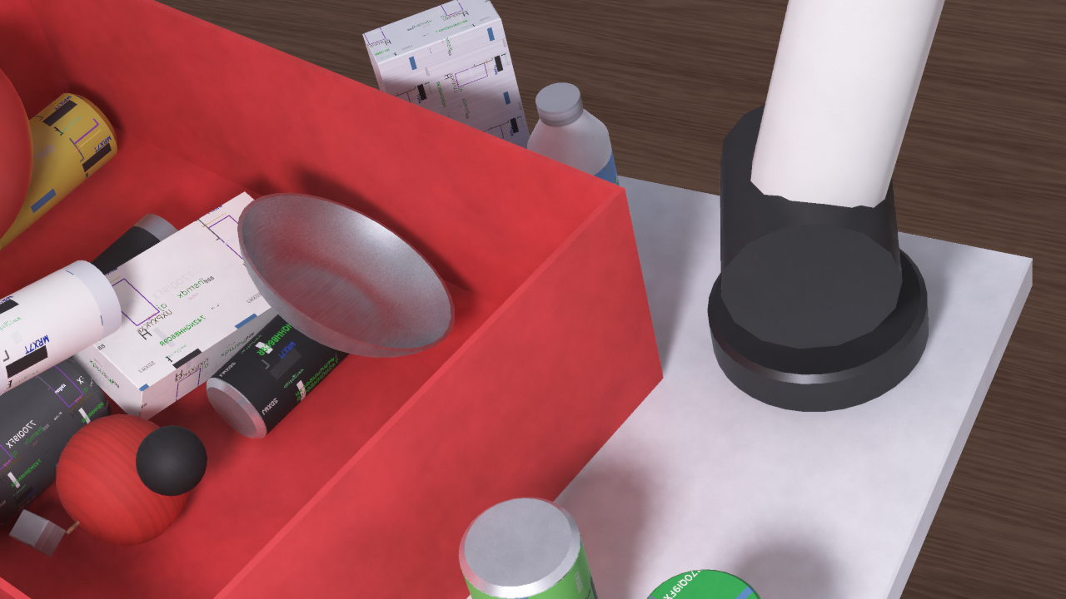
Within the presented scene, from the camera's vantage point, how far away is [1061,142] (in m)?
2.562

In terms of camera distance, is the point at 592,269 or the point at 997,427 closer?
the point at 592,269

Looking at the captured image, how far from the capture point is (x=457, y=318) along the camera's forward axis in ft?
4.188

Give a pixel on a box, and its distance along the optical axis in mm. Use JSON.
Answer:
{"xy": [178, 314], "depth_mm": 1229}

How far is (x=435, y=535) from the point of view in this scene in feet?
3.486

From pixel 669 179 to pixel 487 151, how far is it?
5.006ft

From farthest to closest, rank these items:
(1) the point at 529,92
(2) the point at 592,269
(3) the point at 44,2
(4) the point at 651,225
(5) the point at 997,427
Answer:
(1) the point at 529,92 → (5) the point at 997,427 → (3) the point at 44,2 → (4) the point at 651,225 → (2) the point at 592,269

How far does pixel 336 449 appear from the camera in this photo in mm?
1213

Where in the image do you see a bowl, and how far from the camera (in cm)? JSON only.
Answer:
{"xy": [343, 276], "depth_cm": 124.4}

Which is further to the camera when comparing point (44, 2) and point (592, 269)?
point (44, 2)

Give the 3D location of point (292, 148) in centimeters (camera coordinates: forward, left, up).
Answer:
(132.1, 17.2, 10.8)

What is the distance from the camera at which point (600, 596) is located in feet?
3.599

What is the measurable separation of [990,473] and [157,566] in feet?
4.227

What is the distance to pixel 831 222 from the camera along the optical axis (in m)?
1.060

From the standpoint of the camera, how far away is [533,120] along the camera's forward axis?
280.7cm

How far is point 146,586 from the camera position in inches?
45.77

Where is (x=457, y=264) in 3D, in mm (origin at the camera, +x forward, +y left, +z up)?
(1277, 52, 24)

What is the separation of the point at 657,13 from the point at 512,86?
1702mm

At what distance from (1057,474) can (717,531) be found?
1179 millimetres
